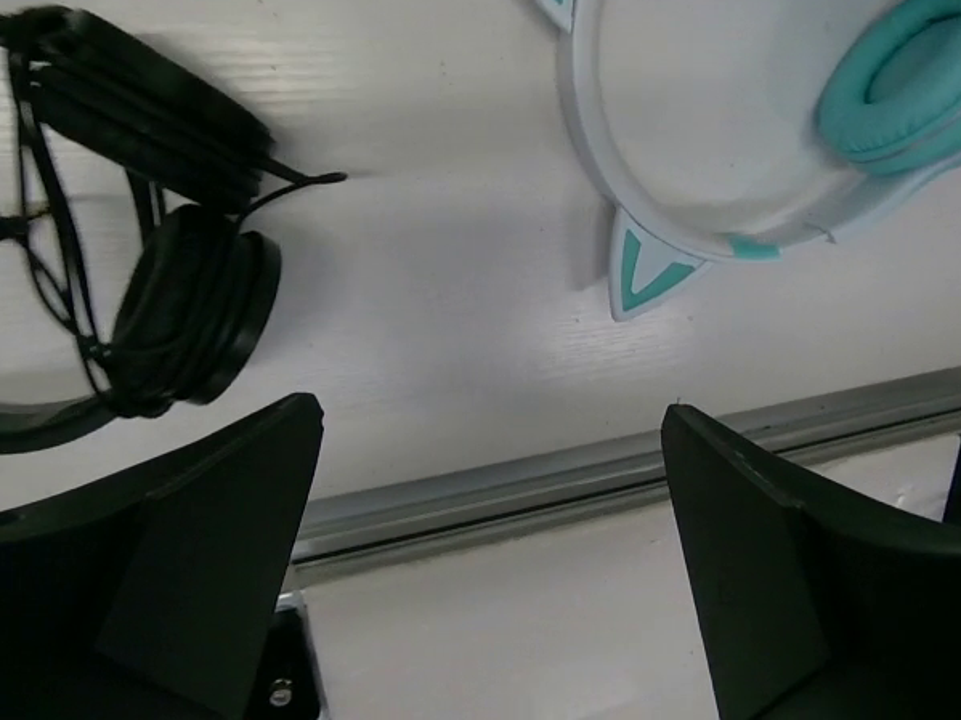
the cat ear at (x=650, y=270) distance from lens = 28.0 centimetres
measured fingertip distance to the headphones at (x=198, y=302) = 10.9 centimetres
L/R of the cat ear at (x=650, y=270) w.r.t. gripper = right
